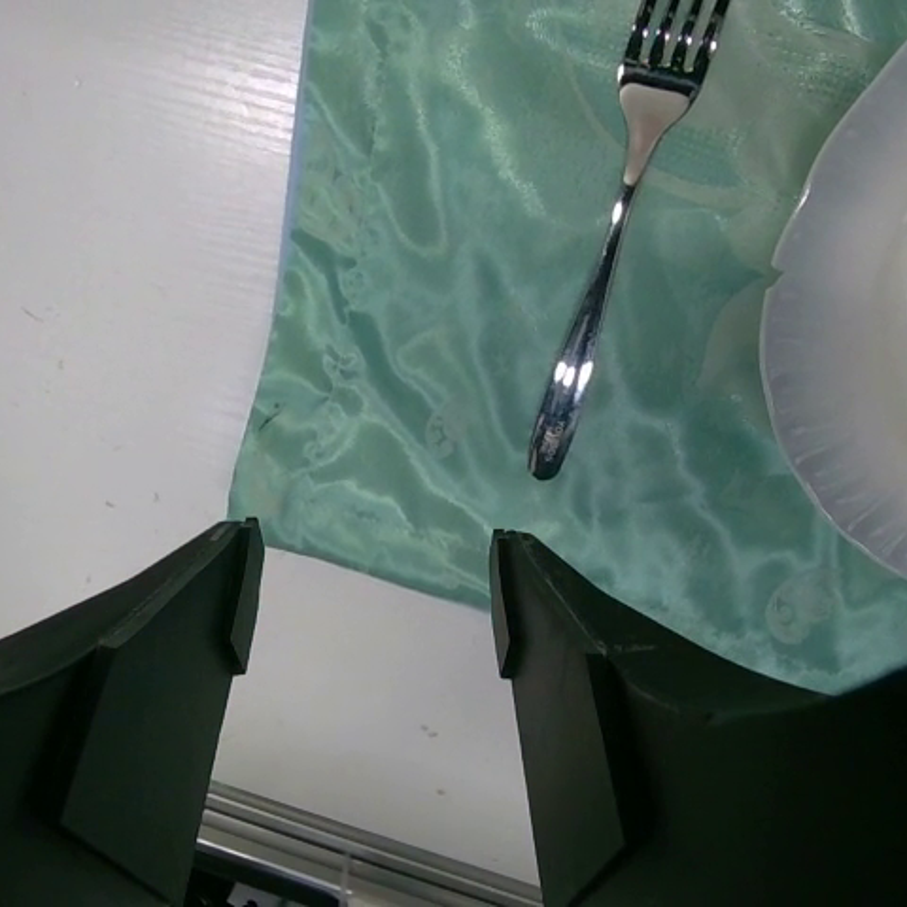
The lateral correction needed for the fork is to the right.
Horizontally, the cloth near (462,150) is offset from the gripper to the right.
Right now, the plate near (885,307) is 7.7 in from the gripper tips.
